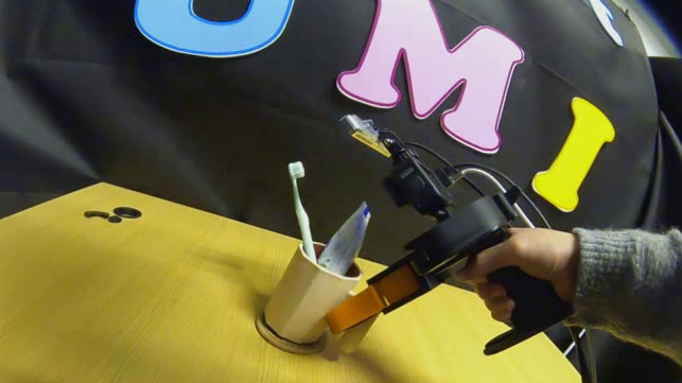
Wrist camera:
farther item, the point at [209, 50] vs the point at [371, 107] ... the point at [371, 107]
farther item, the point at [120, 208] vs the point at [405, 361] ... the point at [120, 208]
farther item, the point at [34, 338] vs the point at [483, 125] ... the point at [483, 125]
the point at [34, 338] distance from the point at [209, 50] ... 0.562 metres
